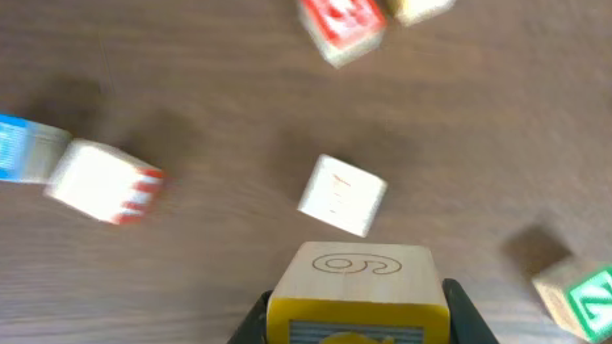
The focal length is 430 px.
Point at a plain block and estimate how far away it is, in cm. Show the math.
Position in the image: (340, 193)
Edge pixels: (309, 181), (375, 209)
Size in the image = sqrt((375 - 309)^2 + (209 - 181)^2) = 72 px
Physical size: about 3.5 cm
Depth = focal length * physical size / size in the image = 430 * 3.5 / 72 = 20.9 cm
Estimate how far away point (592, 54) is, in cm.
26.1
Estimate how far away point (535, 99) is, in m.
0.256
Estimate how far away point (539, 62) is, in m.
0.258
